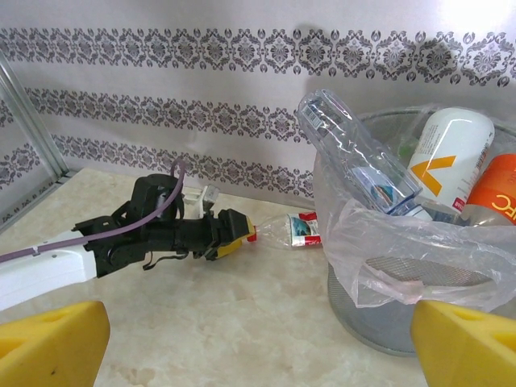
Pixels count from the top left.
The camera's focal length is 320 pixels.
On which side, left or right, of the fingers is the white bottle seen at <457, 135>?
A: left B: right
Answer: B
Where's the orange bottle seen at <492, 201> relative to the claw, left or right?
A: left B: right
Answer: B
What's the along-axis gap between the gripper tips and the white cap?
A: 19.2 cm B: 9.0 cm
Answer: A
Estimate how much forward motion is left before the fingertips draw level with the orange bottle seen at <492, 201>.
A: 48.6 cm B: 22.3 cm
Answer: B
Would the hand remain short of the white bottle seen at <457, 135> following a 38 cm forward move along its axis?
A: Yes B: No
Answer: B
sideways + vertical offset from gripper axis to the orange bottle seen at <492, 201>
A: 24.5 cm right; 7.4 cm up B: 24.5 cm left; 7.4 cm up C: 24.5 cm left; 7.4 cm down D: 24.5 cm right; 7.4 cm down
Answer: D
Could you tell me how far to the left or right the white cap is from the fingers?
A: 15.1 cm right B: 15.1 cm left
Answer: A
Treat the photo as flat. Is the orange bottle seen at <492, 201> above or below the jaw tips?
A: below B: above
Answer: B
